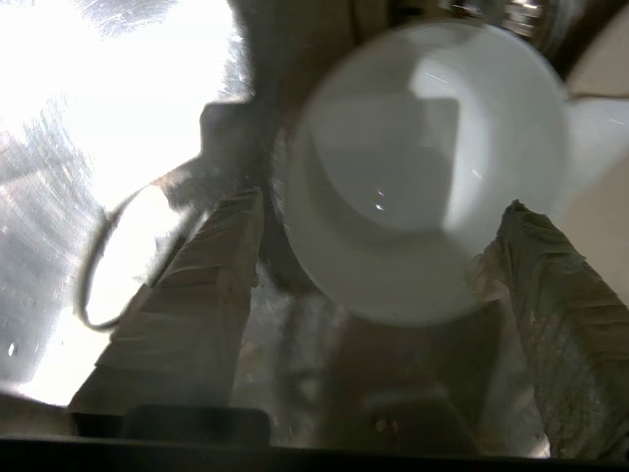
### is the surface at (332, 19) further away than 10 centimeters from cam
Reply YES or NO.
YES.

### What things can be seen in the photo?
Two gripper fingers, a round open container, a shiny metal surface, a dark loop-shaped object

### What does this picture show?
Two tape-wrapped gripper fingers reach toward a round white cup or bowl on a shiny metal surface.

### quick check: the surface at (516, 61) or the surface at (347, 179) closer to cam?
The surface at (516, 61).

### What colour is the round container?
White

